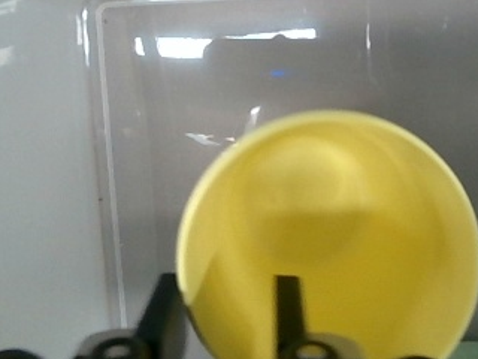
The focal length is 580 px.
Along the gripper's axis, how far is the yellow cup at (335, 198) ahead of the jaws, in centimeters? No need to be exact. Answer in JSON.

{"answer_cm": 5}

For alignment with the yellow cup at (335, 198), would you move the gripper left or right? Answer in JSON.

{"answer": "right"}

